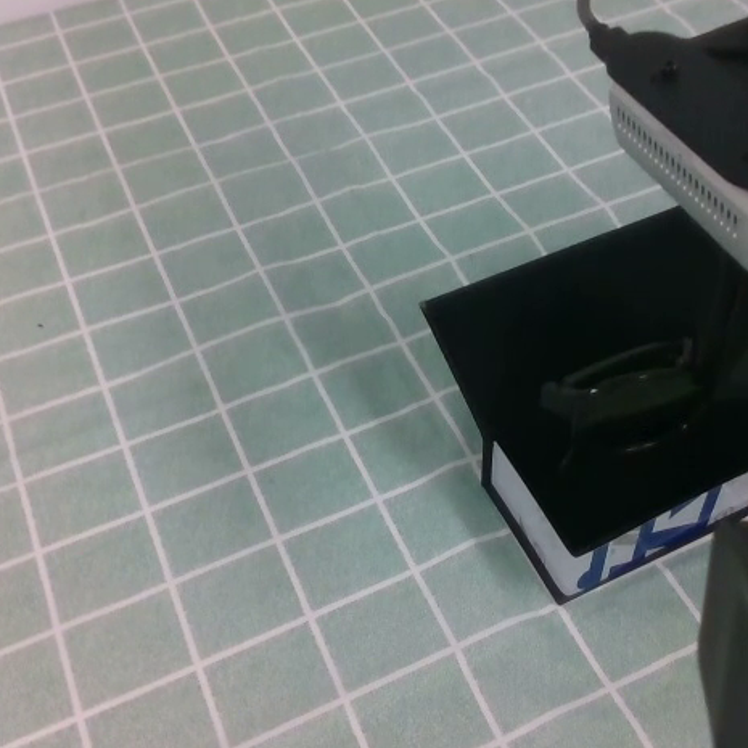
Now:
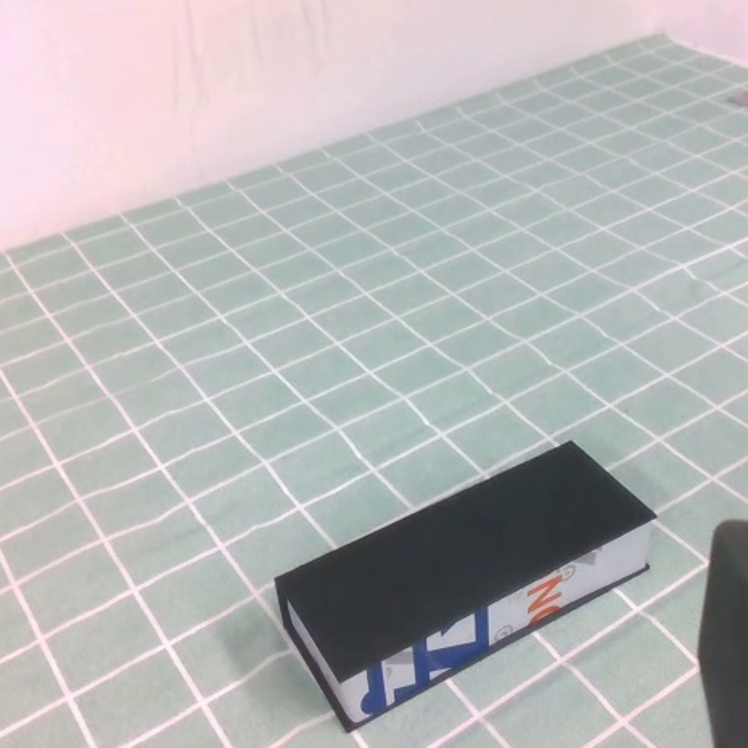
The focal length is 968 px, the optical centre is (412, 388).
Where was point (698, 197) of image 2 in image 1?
out of view
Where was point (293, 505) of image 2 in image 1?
hidden
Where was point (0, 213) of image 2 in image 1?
out of view
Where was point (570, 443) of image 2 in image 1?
out of view
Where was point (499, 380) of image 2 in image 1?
hidden
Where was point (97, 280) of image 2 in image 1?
[281, 26]
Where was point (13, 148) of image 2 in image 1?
out of view
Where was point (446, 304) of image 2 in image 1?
hidden
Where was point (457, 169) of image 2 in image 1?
out of view
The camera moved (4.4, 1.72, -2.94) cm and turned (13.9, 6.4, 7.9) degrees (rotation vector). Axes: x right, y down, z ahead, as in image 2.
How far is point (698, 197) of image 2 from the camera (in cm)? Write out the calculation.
Match in image 1: out of view, so can't triangulate
Estimated depth ~ 75.9 cm
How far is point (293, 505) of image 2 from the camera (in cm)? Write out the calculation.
Match in image 1: hidden, so can't triangulate
Estimated depth ~ 51.7 cm
